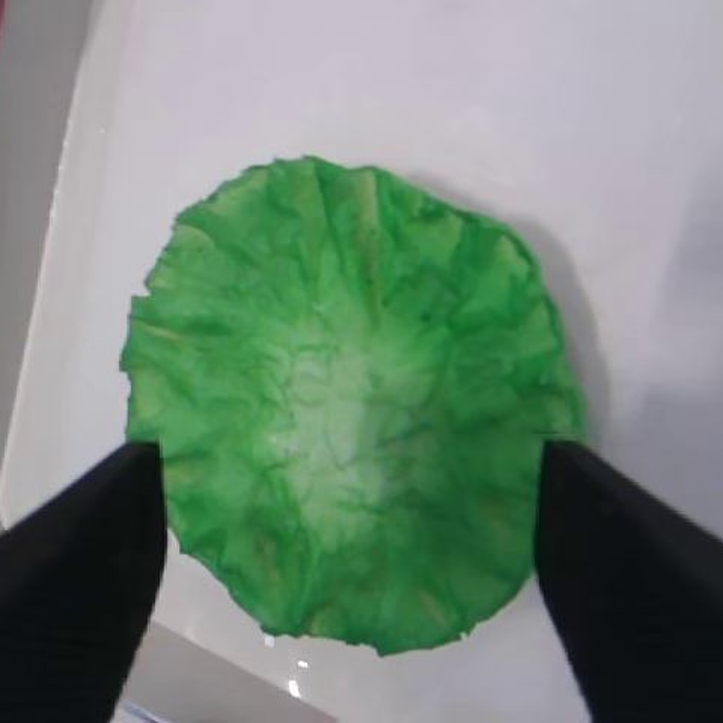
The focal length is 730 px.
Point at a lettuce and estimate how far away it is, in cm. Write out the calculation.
Pixel: (348, 460)
Edges: (261, 626), (423, 191)
Apparent size = sqrt((423 - 261)^2 + (626 - 191)^2) = 464 px
Real size ≈ 10.8 cm
Depth = focal length * real size / apparent size = 730 * 10.8 / 464 = 17.0 cm
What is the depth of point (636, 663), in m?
0.086
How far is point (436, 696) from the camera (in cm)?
20.3
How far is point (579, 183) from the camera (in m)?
0.179
